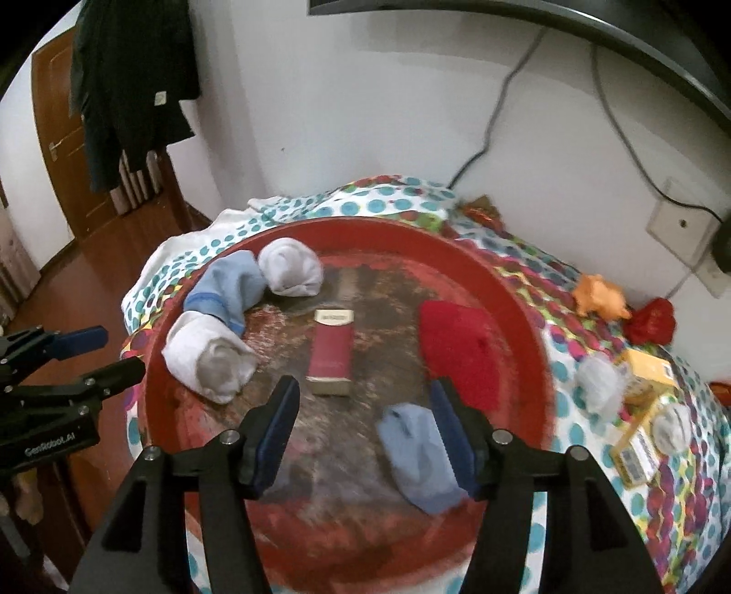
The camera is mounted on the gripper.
Looking through the camera, the spot at pixel (235, 442) is about 7.0 centimetres away.
The picture puts the spot at pixel (392, 283) at a depth of 28.0 centimetres.
The spot at pixel (342, 363) lies at roughly 18.7 centimetres from the camera.
The estimated depth of the spot at pixel (438, 511) from the camera is 12.8 centimetres.
Seen from the camera, of the spot at pixel (340, 495) and the spot at pixel (362, 206) the further one is the spot at pixel (362, 206).
Between the spot at pixel (477, 125) and the spot at pixel (340, 495), the distance is 42.9 centimetres.
The 3D distance between the spot at pixel (235, 442) and the spot at pixel (362, 206) comes to 33.5 centimetres.
The distance between the lens and the spot at pixel (477, 125) is 29.7 centimetres.
